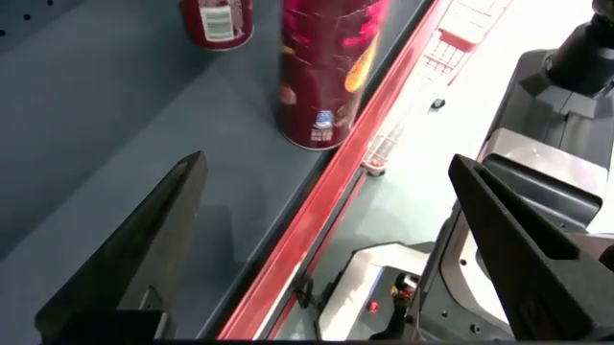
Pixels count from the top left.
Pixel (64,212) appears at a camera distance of 0.22 meters.
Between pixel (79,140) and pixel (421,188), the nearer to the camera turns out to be pixel (79,140).
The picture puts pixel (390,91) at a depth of 0.31 meters.
